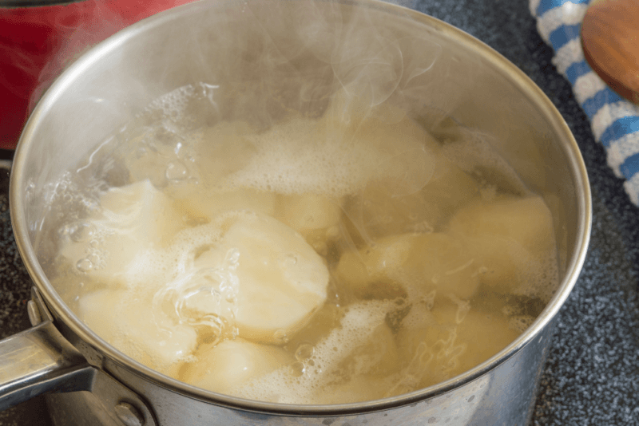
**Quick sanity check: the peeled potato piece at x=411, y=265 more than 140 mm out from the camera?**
yep

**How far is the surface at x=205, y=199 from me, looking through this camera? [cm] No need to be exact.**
32

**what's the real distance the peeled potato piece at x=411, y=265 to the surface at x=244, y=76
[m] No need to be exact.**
0.10

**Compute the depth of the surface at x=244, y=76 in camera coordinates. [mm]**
340

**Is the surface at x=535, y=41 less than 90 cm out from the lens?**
yep

